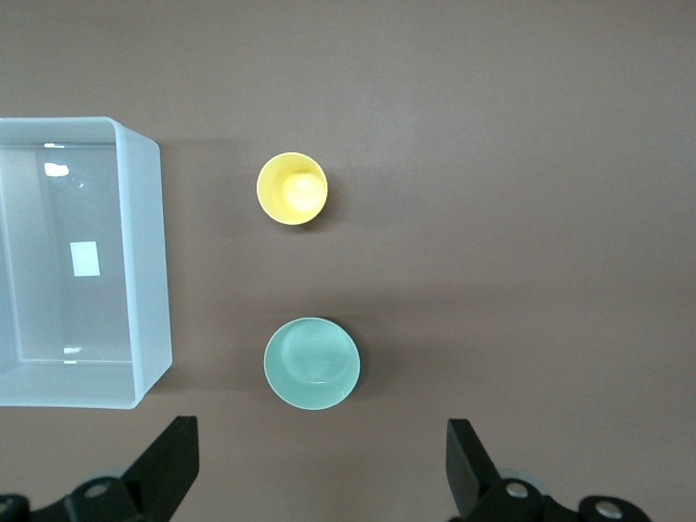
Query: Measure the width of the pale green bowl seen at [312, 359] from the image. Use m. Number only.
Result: 0.122
